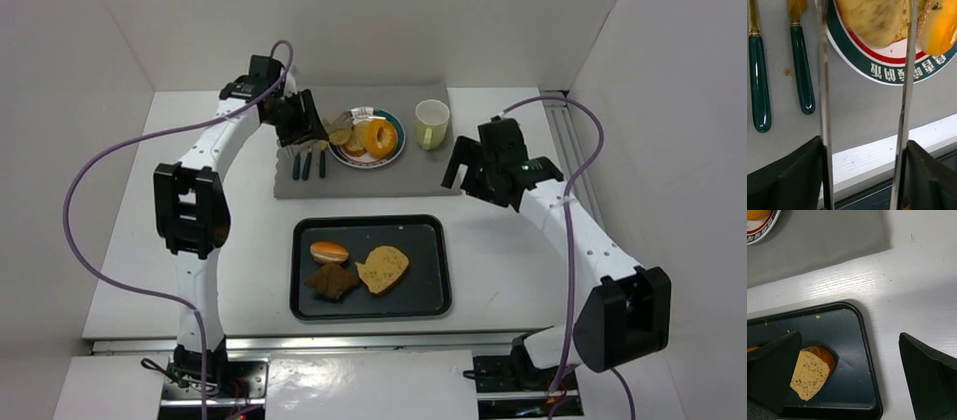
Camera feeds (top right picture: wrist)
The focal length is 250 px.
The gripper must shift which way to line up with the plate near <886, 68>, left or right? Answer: Looks like right.
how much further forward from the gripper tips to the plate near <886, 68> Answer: 0.117 m or so.
